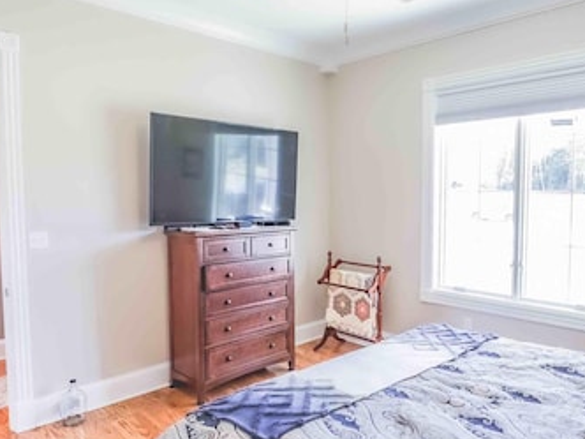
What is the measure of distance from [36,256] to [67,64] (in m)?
1.21

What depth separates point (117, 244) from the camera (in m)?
3.24

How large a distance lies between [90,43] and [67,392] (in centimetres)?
223

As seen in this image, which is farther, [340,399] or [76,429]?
[76,429]

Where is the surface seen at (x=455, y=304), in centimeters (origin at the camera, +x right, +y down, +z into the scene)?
(131, 67, 365)

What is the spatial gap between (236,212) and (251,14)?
4.89 feet

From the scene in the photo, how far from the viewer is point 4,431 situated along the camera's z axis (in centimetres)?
288

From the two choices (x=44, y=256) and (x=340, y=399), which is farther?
(x=44, y=256)

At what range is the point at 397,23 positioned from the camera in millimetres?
3660

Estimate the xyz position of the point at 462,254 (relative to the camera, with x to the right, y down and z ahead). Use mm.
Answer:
(1397, 286, 3724)

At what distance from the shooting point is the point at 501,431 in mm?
1464

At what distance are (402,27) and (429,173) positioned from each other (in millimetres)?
1209

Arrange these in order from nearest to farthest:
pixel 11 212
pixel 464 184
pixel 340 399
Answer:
pixel 340 399 < pixel 11 212 < pixel 464 184

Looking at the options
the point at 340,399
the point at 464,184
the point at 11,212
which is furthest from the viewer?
the point at 464,184

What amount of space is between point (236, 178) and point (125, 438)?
6.12ft

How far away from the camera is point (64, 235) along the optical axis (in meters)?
3.01

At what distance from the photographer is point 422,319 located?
3877 mm

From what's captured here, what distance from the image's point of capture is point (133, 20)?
3231 mm

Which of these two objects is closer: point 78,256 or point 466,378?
point 466,378

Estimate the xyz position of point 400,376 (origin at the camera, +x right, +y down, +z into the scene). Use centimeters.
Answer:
(45, 65, 191)

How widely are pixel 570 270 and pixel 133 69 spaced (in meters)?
3.32

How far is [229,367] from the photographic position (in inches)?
131

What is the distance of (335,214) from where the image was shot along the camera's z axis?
454cm
